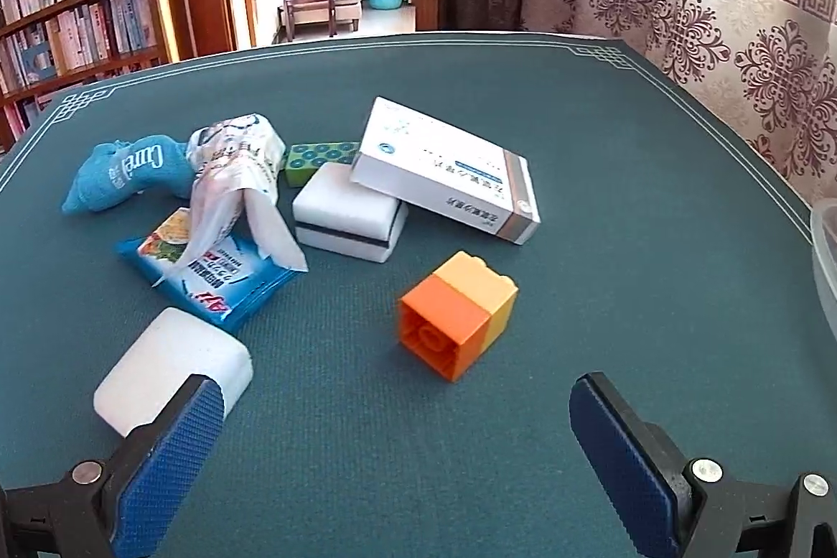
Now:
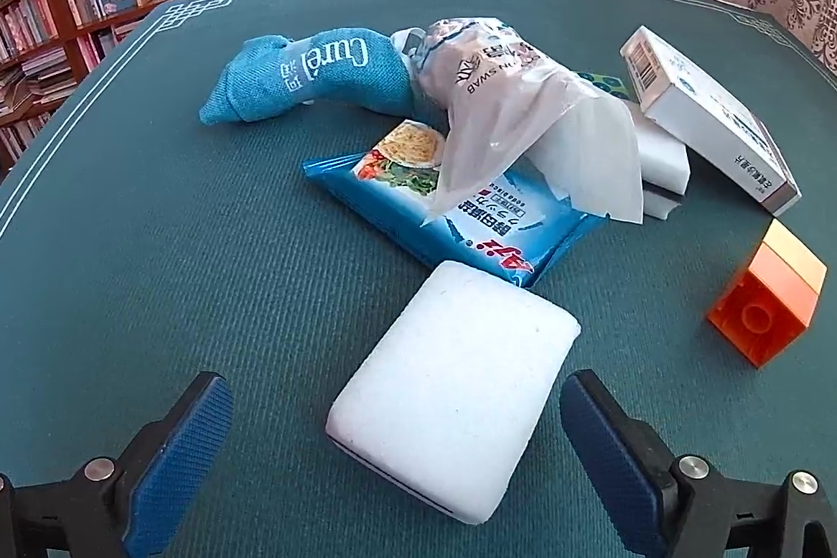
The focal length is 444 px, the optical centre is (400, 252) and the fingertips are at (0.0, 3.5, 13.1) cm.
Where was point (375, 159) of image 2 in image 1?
[153, 240]
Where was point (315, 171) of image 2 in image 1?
[122, 250]
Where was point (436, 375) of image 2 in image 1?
[143, 378]
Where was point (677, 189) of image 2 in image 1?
[381, 237]
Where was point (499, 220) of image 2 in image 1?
[217, 277]
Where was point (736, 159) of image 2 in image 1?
[449, 202]
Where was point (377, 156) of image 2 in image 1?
[155, 237]
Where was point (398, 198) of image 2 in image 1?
[158, 267]
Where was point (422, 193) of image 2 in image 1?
[173, 262]
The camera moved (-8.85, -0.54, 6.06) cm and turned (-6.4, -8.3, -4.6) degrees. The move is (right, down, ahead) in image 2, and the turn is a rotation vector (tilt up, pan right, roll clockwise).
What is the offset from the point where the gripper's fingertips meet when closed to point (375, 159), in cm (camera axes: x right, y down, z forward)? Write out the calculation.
In image 1: (153, 240)
Lens distortion: too large to triangulate
Depth ≈ 16.2 cm
Right of the camera = (x - centre x) · depth / focal length = (375 - 400) · 16.2 / 444 = -0.9 cm
Down from the camera = (y - centre y) · depth / focal length = (159 - 252) · 16.2 / 444 = -3.4 cm
Offset = (right, down, depth) - fingertips = (-0.9, -3.4, 16.2) - (0.0, 3.5, 13.1) = (-0.9, -6.9, 3.1) cm
Is that point where the fingertips would close? no
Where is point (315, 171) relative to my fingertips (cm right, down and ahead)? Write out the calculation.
In image 1: (122, 250)
Lens distortion: too large to triangulate
Depth ≈ 17.3 cm
Right of the camera = (x - centre x) · depth / focal length = (315 - 400) · 17.3 / 444 = -3.3 cm
Down from the camera = (y - centre y) · depth / focal length = (171 - 252) · 17.3 / 444 = -3.2 cm
Offset = (right, down, depth) - fingertips = (-3.3, -3.2, 17.3) - (0.0, 3.5, 13.1) = (-3.3, -6.7, 4.2) cm
Is that point where the fingertips would close? no
